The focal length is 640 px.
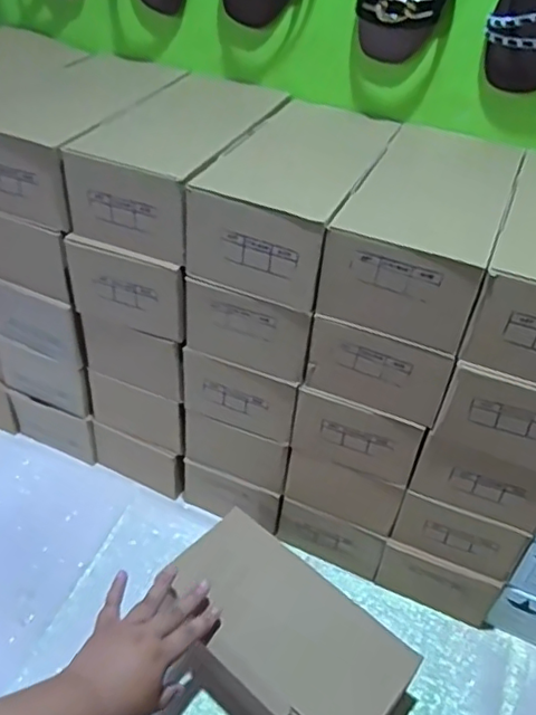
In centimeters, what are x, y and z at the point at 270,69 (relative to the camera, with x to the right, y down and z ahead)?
(0.3, -35.2, 77.9)

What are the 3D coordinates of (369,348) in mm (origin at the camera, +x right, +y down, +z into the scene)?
(99, -9, 624)

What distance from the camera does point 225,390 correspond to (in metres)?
0.735

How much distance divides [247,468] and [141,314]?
0.251 m

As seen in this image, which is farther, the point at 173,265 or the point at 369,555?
the point at 369,555

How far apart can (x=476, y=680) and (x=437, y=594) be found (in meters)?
0.103

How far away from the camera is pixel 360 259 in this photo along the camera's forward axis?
1.873 ft

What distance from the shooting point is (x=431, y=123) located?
748 millimetres

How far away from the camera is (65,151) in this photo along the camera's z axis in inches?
24.70

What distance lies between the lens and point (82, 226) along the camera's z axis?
2.224 ft

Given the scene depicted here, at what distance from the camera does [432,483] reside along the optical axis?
0.701m

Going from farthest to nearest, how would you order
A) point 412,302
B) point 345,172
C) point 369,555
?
point 369,555 > point 345,172 > point 412,302

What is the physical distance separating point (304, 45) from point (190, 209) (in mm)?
292

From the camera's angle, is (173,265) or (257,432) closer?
(173,265)

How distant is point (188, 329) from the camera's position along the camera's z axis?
0.704m

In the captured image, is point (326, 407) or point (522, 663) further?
point (522, 663)

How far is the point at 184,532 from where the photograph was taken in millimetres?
890

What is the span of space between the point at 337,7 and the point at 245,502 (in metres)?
0.610

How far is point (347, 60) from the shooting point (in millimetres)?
742

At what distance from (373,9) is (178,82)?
0.270 meters

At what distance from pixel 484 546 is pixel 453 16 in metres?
0.577

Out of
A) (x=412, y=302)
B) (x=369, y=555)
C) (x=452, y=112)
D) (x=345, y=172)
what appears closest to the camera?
(x=412, y=302)

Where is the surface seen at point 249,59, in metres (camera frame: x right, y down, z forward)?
(-0.023, -0.361, 0.772)
